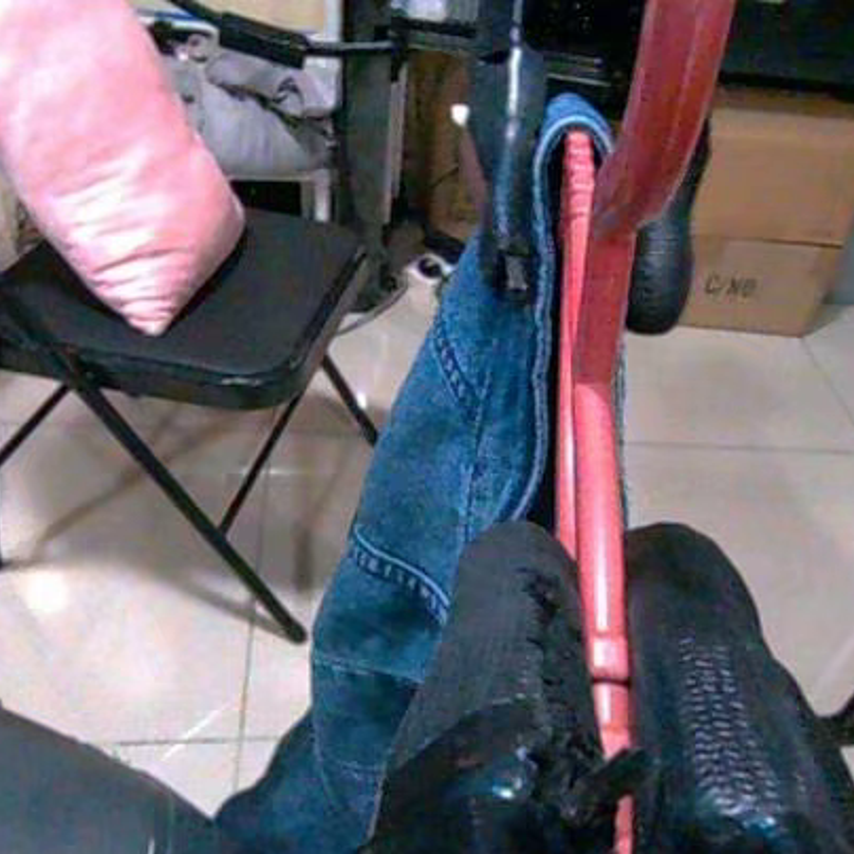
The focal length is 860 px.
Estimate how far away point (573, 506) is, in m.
0.089
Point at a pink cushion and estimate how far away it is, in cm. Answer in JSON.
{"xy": [64, 127], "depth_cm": 78.8}
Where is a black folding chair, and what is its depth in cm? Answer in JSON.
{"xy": [284, 307], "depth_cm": 92.4}
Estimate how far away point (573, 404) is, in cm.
9.7
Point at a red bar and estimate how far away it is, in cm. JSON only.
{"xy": [595, 550], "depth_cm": 8.3}
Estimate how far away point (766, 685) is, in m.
0.067
